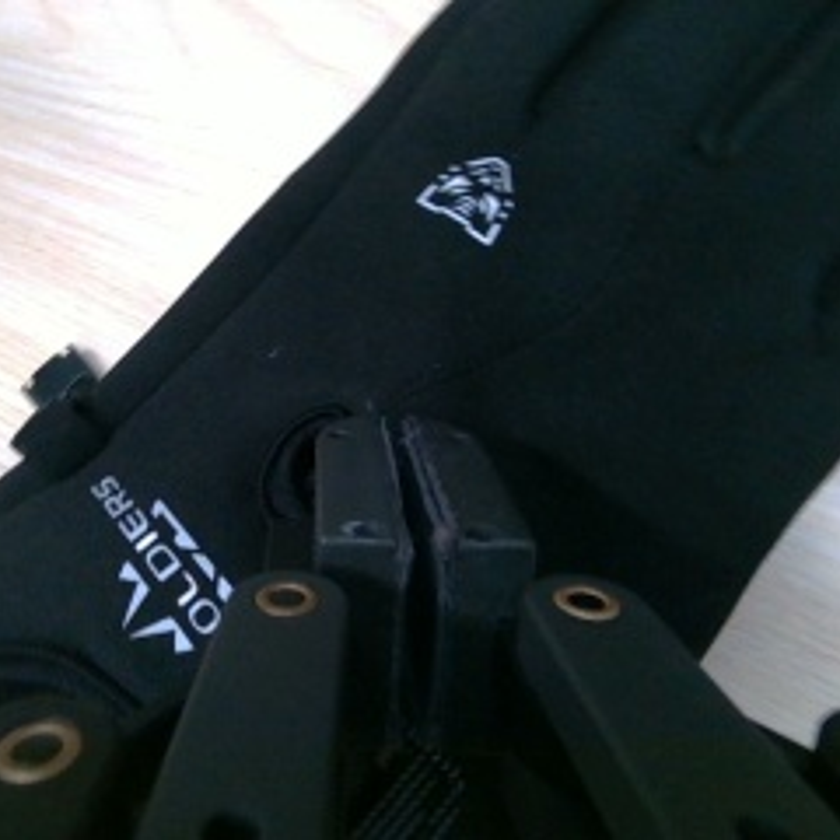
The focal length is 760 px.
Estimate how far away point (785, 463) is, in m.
0.092
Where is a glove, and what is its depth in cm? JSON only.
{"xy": [663, 236], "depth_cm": 9.9}
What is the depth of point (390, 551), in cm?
7.0
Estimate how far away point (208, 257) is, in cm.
16.0
